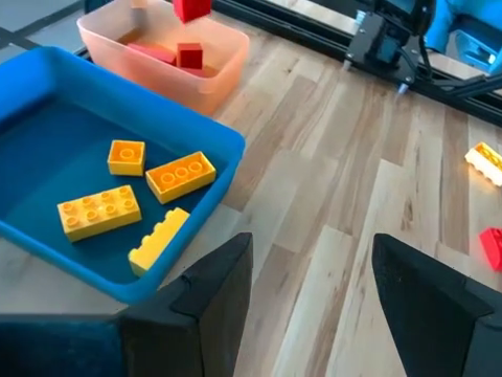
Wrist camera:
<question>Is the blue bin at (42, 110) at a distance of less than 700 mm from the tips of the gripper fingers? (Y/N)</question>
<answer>Y</answer>
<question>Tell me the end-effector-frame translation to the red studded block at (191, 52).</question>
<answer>147 mm to the left, 77 mm up, 418 mm forward</answer>
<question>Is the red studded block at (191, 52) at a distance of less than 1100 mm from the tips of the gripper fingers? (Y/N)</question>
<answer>Y</answer>
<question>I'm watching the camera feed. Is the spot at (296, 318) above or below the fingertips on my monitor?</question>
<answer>below</answer>
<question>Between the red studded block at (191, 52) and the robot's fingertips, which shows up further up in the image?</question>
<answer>the red studded block at (191, 52)</answer>
